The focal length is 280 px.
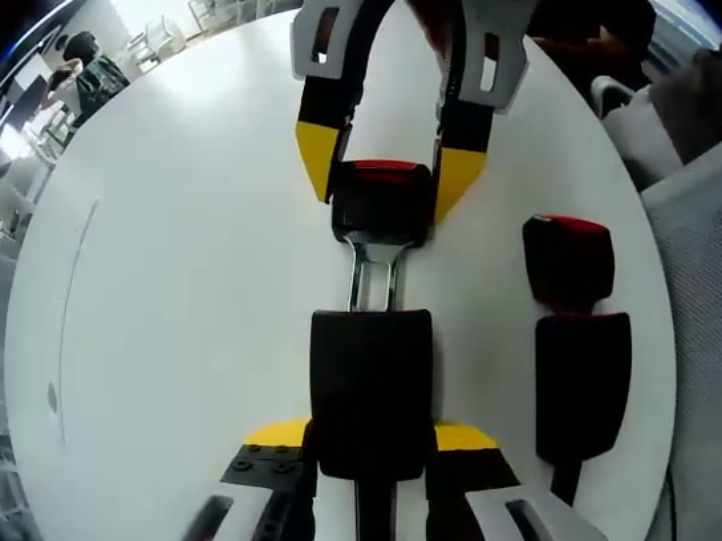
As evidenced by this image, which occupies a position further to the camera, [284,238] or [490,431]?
[284,238]

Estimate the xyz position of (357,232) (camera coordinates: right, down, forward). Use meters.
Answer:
(-0.002, -0.018, 0.136)

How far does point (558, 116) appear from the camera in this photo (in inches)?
6.96

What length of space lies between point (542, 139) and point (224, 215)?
0.24 metres

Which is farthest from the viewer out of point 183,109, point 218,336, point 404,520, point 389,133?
point 183,109

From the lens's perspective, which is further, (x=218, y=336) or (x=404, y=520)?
(x=218, y=336)

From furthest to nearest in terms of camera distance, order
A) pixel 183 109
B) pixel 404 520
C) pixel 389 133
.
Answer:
pixel 183 109
pixel 389 133
pixel 404 520

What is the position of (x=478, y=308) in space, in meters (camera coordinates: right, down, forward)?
(0.060, 0.019, 0.135)

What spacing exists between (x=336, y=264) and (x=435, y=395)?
3.38 inches

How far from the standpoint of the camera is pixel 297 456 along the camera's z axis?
7.2 cm

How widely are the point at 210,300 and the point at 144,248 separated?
9.5cm

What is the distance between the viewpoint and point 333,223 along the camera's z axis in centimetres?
13.8

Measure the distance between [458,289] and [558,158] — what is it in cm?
13.8

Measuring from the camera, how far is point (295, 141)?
18.8cm

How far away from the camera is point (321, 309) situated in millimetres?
144

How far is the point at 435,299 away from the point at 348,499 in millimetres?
116

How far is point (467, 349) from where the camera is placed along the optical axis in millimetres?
129

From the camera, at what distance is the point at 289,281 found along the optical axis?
15.2 centimetres

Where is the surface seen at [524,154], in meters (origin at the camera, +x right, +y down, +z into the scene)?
(0.116, -0.085, 0.164)

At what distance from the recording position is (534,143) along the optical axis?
0.548 ft

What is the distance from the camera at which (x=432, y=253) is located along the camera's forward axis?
147mm

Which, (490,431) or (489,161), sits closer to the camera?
(490,431)

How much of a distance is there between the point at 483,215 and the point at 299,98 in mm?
181
